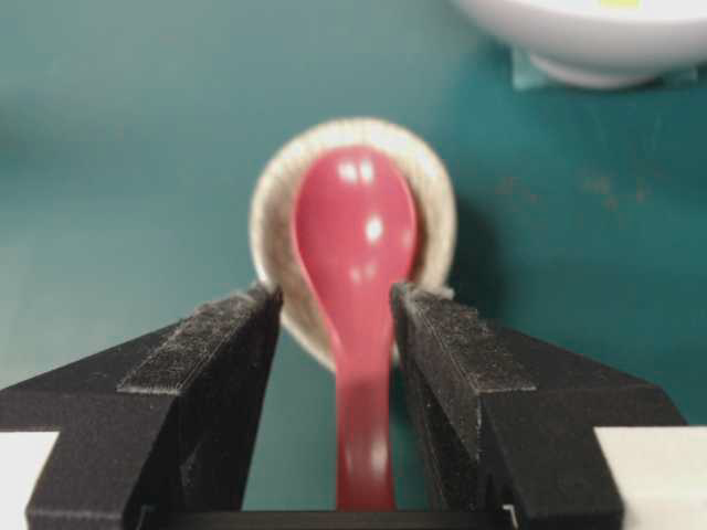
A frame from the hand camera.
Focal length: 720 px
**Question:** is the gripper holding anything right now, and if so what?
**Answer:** It doesn't seem to be holding anything; the jaws are open on either side of the red spoon.

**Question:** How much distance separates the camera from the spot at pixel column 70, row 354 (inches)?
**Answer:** 9.0in.

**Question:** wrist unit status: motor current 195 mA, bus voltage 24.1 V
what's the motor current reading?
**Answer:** 195 mA

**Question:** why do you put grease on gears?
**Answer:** It cuts friction and wear between the teeth.

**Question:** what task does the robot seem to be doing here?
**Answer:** It looks like it's lining up to pick up the red spoon, or has just put it down.

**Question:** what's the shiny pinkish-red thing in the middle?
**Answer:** a spoon

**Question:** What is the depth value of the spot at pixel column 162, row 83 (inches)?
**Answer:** 11.5in or so.

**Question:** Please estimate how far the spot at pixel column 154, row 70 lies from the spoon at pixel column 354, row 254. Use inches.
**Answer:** Somewhere around 5.5in.

